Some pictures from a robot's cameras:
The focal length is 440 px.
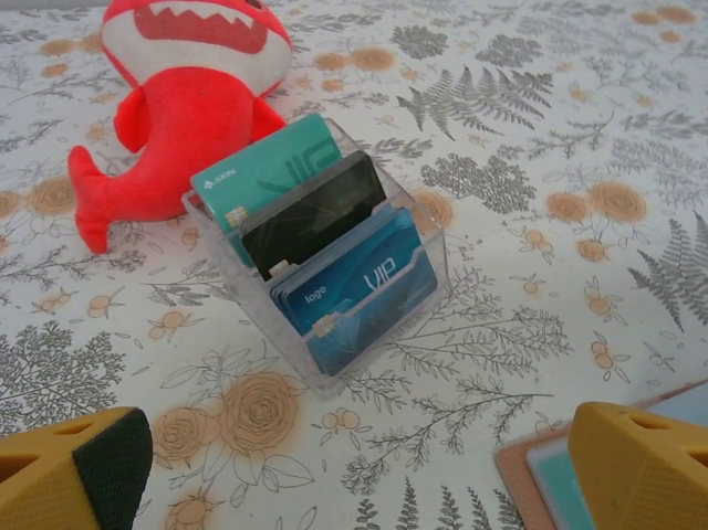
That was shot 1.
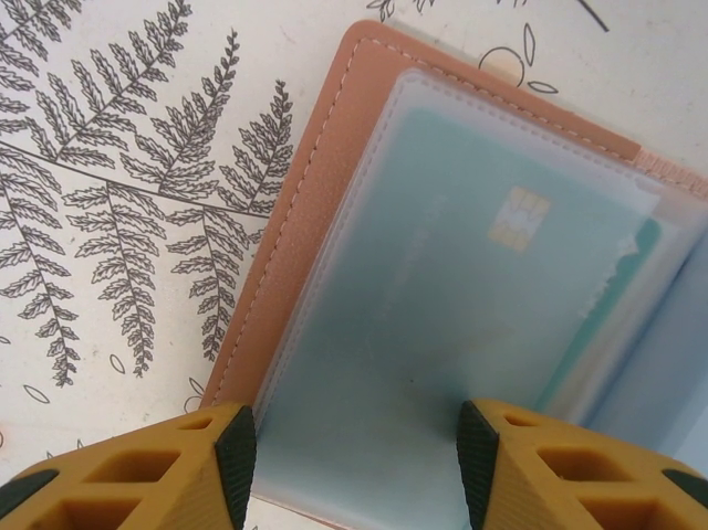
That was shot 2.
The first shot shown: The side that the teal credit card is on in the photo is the left.
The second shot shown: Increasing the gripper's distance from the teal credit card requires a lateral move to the left.
